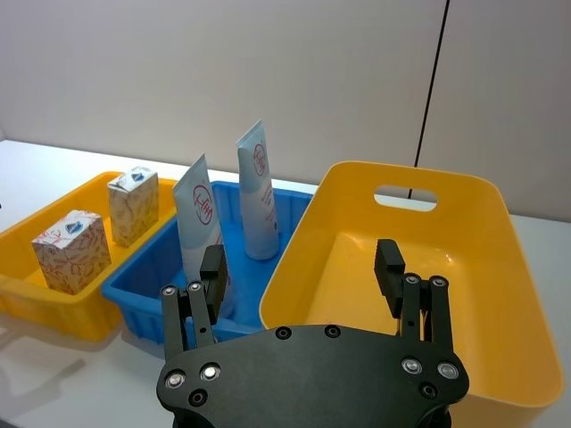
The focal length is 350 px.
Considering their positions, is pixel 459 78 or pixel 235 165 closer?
pixel 459 78

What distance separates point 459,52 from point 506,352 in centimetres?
39.8

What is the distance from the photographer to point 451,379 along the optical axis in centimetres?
10.5

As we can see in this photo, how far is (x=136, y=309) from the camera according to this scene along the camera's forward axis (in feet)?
1.037

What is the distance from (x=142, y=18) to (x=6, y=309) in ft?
1.615

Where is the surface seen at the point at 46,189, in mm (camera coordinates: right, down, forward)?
(-441, -42, 638)

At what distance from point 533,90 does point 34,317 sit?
26.90 inches

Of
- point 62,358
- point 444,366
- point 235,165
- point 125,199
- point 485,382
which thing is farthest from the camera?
point 235,165

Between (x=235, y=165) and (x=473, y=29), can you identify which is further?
(x=235, y=165)

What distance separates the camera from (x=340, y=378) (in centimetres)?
10.6

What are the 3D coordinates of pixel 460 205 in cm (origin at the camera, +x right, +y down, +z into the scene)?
(20.6, -0.8, 41.4)

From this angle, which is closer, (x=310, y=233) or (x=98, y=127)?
(x=310, y=233)

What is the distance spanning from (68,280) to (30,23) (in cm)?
59.3

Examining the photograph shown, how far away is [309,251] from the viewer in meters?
0.371

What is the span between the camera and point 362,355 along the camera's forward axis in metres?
0.112

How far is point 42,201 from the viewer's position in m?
0.600

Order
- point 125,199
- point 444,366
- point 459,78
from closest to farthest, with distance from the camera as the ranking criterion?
point 444,366 → point 125,199 → point 459,78

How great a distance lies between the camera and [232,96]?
2.031 ft

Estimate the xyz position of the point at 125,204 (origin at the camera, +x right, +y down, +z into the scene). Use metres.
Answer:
(-0.203, -0.009, 0.438)

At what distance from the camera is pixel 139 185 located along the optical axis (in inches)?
17.34

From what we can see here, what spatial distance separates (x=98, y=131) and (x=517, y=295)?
79.5 centimetres

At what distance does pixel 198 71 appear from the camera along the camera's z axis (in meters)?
0.613

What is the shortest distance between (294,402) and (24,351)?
1.247ft
